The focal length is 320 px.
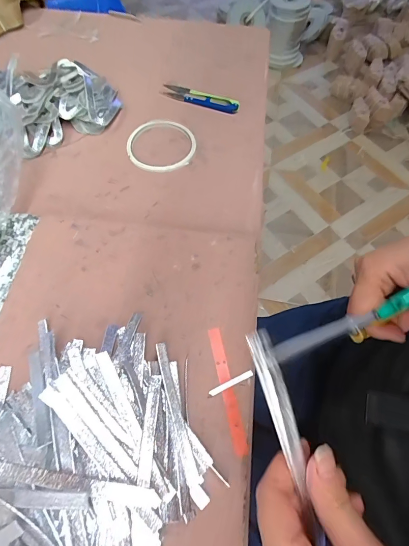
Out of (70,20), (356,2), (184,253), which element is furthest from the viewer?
(356,2)

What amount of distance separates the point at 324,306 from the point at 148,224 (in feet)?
0.952

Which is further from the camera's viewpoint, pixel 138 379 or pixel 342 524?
pixel 138 379

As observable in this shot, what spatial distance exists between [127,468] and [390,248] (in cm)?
25.1

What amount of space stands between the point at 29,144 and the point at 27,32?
10.65 inches

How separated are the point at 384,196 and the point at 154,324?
1.385 metres

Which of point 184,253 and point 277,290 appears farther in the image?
point 277,290

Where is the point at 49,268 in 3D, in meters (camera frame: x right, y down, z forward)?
(-0.150, -0.005, 0.308)

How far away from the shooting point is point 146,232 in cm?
33.3

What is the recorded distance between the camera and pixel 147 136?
427 millimetres

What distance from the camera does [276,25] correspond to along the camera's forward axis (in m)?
1.495

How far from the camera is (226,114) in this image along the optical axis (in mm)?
455

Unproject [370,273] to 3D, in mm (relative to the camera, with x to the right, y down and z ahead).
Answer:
(136, 1, 262)

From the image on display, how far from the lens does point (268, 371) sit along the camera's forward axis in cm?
19.4

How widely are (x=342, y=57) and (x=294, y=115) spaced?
0.583 meters

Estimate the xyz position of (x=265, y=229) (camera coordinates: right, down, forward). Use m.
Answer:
(0.237, -0.166, 1.234)

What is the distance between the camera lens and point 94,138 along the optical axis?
0.424 metres

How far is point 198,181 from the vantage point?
0.402 metres

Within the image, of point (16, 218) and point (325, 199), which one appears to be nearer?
point (16, 218)

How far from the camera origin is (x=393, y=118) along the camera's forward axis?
4.798 feet

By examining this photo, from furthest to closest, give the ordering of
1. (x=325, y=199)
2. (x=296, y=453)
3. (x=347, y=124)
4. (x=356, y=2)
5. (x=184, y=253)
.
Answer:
(x=356, y=2)
(x=347, y=124)
(x=325, y=199)
(x=184, y=253)
(x=296, y=453)

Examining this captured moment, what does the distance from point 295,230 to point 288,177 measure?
0.257 meters

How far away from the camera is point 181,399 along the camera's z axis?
252mm
